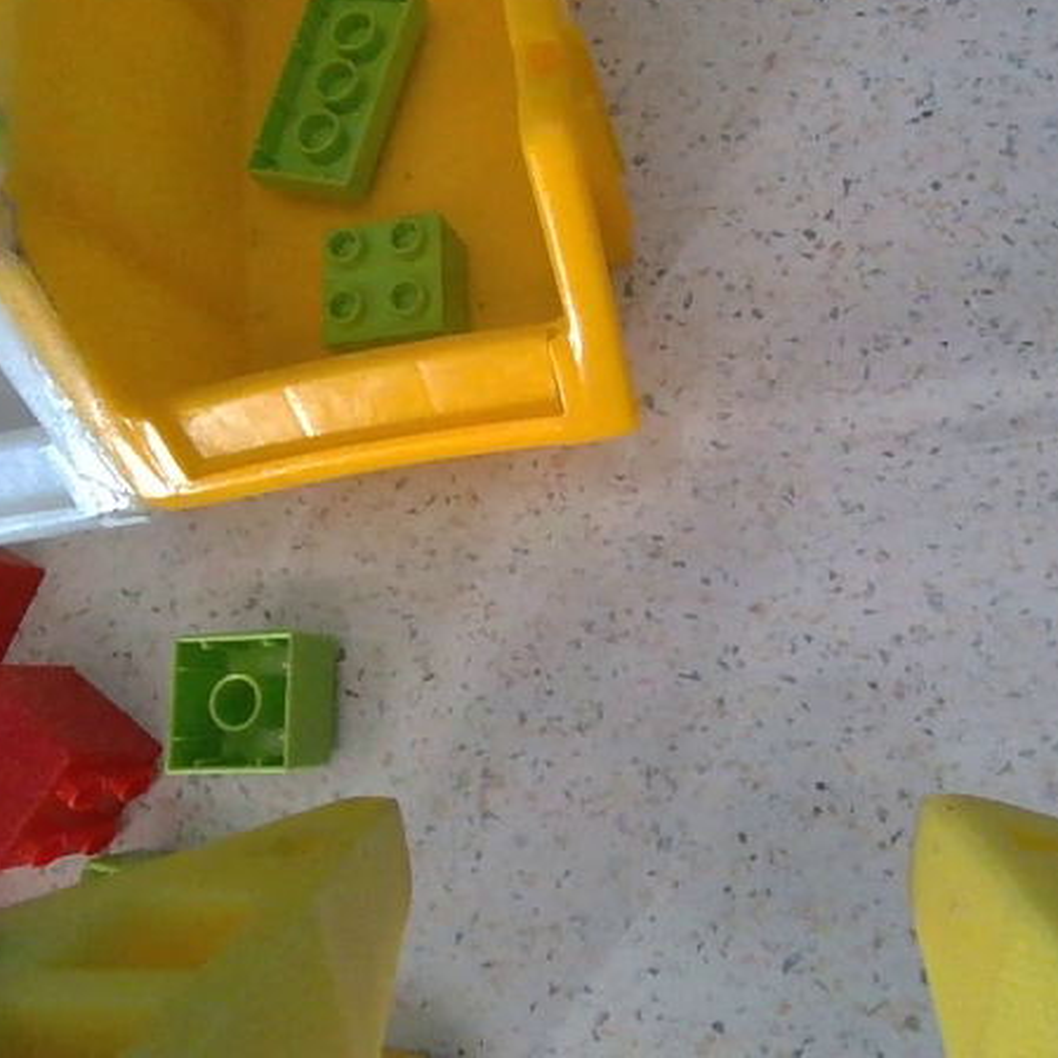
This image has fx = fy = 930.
1. Which way, left or right in the camera's view, would the red bricks move if kicked on the side turned away from the loose lime brick at (x=253, y=701)? Format: JSON
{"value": "right"}
2. Starting at the red bricks in the picture, which horizontal direction leads toward the loose lime brick at (x=253, y=701), right or left? Format: JSON
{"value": "right"}
